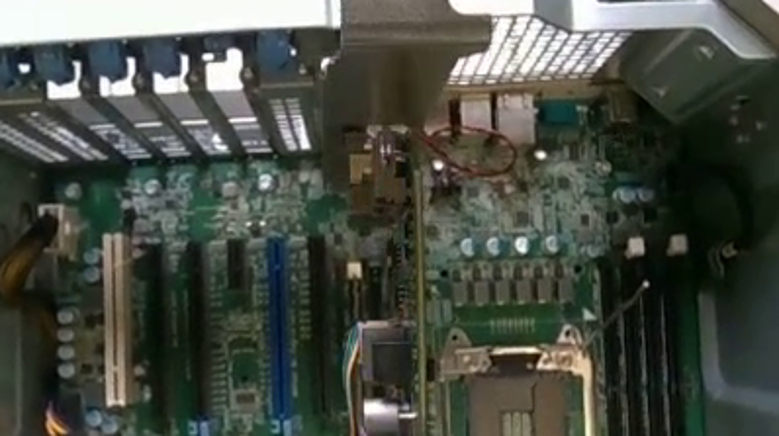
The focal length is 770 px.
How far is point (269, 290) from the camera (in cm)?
38.7
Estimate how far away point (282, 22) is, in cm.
24.4
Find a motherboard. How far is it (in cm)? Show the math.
Position in the image: (220, 282)
Edges: (86, 418), (698, 379)
Span in the image = sqrt((698 - 86)^2 + (418 - 379)^2) = 613 px
True span ≈ 30.4 cm
Depth = focal length * true span / span in the image = 770 * 30.4 / 613 = 38.2 cm
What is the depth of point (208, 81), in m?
0.289
